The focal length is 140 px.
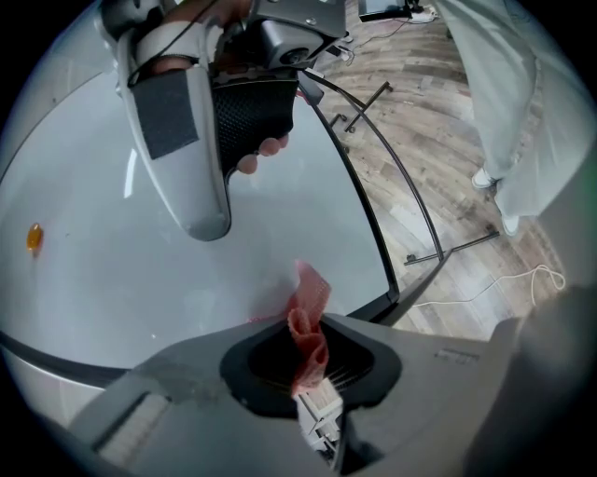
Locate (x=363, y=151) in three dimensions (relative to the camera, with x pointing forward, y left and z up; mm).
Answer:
(1216, -617, 913)

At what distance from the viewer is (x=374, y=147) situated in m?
1.10

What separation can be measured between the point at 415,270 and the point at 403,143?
3.437 ft

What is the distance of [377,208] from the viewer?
1.21 metres

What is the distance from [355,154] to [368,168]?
0.24m

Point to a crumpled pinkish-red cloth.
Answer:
(307,326)

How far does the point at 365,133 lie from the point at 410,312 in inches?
69.50

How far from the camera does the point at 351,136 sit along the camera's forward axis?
1.29m

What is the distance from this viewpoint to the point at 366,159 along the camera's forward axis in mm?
1215

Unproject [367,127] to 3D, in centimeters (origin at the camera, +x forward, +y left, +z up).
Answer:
(109.8, -64.3, 113.9)

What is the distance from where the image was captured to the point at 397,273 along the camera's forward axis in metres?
1.11

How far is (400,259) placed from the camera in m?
1.08

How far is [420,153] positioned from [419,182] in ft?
0.73

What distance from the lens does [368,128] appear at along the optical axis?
3.554ft

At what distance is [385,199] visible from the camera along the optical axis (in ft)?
3.70
